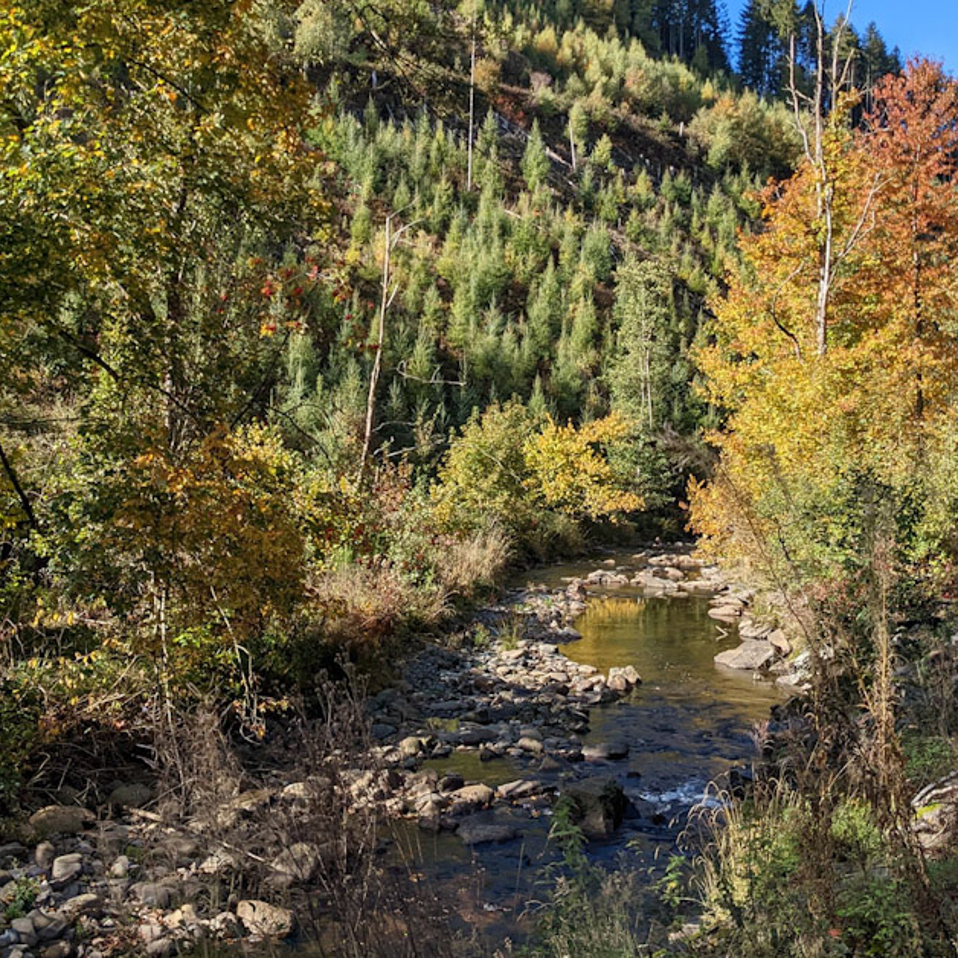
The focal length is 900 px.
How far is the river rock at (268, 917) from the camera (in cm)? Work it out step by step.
Edges: (235, 912), (295, 926)
Actual span ~ 36.8 cm
Span in the image = sqrt((295 - 235)**2 + (926 - 912)**2) = 62 px
Depth = focal length * actual span / span in the image = 900 * 36.8 / 62 = 534.2 cm
